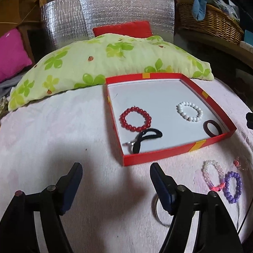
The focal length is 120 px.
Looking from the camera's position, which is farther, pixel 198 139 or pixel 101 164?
pixel 198 139

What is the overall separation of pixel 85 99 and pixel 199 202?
1.067 feet

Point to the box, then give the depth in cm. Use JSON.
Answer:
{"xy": [210, 140], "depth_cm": 17.4}

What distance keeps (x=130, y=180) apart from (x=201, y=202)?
0.369 feet

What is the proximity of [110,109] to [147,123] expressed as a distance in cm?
8.0

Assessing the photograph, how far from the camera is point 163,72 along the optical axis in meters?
0.358

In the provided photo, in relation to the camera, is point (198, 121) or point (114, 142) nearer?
point (114, 142)

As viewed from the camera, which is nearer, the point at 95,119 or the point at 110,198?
the point at 110,198

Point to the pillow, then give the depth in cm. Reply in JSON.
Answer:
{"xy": [95, 58], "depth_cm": 32.8}

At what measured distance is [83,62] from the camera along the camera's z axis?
0.323m

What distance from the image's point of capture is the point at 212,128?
0.719 ft

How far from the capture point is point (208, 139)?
16.6 cm

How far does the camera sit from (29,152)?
0.605ft

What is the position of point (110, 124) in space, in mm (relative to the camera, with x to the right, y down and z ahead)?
(-33, -5, 239)

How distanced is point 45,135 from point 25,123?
0.401ft

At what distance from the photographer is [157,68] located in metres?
0.369

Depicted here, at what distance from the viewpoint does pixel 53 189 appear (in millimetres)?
63

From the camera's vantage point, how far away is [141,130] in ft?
0.700

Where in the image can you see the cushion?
(3, 59)

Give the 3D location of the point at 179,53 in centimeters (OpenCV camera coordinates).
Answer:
(21.5, -28.8, 37.2)
